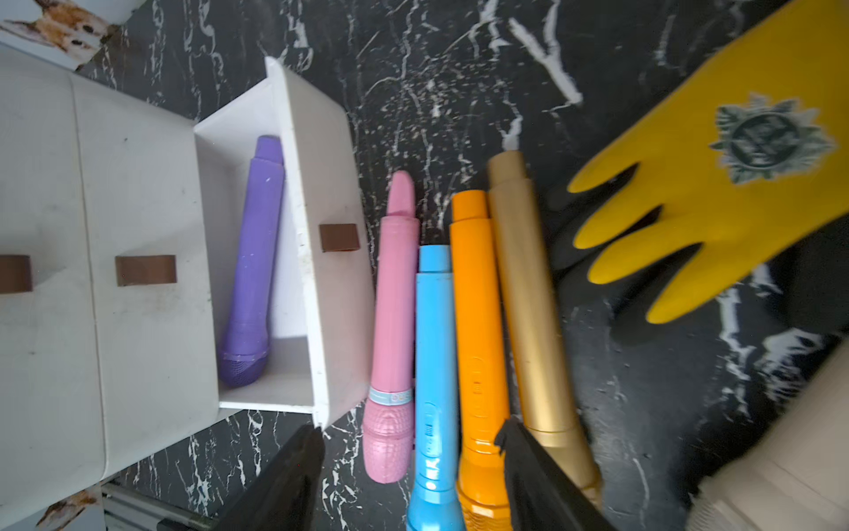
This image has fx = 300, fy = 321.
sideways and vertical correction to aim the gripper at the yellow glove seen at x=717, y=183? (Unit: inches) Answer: right by 6.3, up by 2.2
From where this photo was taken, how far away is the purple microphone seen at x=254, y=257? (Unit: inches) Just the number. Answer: 11.8
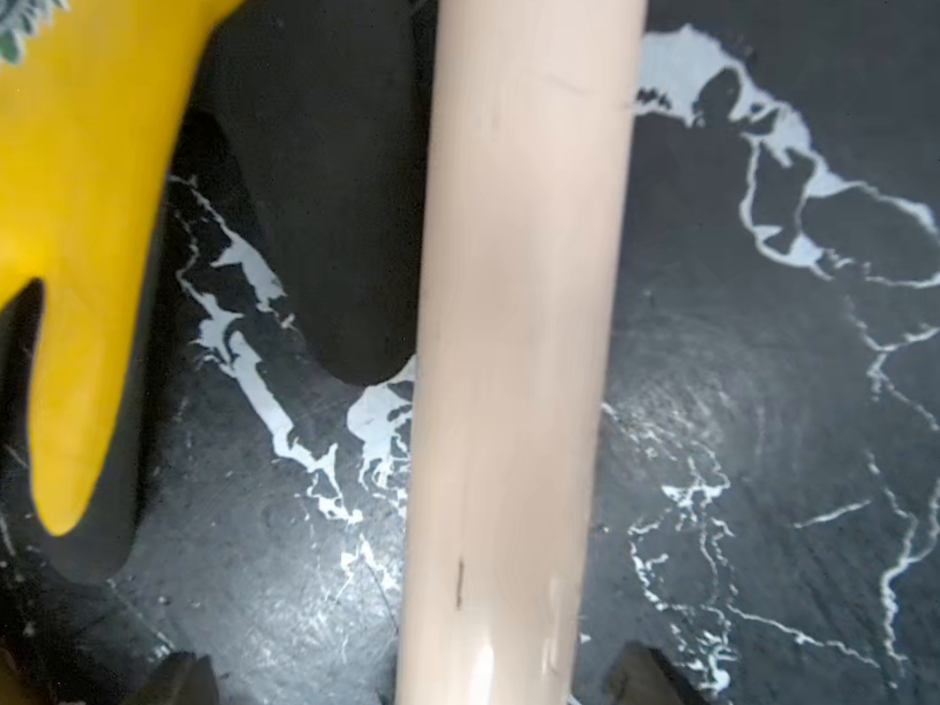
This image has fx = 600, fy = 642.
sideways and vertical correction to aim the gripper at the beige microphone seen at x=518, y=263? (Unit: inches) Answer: right by 0.6, up by 2.3
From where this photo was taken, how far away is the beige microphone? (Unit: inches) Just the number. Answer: 3.5
